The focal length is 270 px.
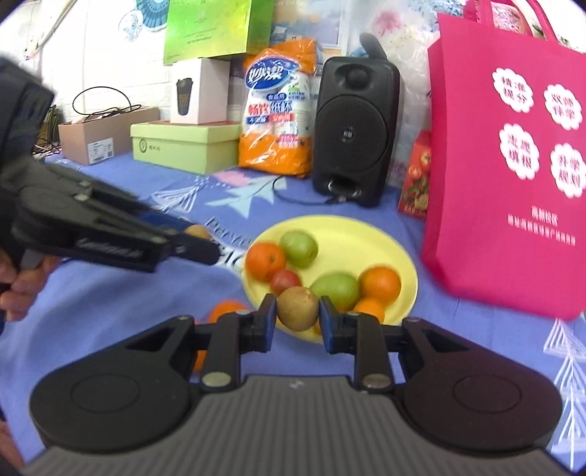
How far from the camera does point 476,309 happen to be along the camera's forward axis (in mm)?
248

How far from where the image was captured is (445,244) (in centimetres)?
24.8

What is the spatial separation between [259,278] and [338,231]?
13.2 cm

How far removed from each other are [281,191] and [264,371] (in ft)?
1.026

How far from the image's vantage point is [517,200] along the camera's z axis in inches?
9.38

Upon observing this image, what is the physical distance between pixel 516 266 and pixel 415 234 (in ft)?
0.503

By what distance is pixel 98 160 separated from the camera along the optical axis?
0.578 m

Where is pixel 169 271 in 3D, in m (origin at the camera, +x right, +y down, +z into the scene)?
(-0.141, 0.042, 0.280)

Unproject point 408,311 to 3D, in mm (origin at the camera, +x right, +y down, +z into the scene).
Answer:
(105, 72, 231)

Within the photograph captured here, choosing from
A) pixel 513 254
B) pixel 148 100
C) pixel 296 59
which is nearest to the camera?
pixel 513 254

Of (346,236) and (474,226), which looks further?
(346,236)

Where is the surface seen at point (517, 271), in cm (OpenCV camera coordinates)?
(25.4, 4.2, 23.2)

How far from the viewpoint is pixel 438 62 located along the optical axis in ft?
0.959

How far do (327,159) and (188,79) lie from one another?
358mm

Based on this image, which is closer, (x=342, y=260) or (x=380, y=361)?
(x=380, y=361)

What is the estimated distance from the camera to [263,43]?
44.7 cm

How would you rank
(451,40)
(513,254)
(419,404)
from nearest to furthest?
(419,404), (513,254), (451,40)

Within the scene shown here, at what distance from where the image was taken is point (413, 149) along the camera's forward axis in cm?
36.0

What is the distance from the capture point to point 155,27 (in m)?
0.562

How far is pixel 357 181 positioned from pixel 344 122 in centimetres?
9.2

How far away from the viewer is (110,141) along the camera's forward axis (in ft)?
1.948

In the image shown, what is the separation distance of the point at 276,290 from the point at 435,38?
492mm
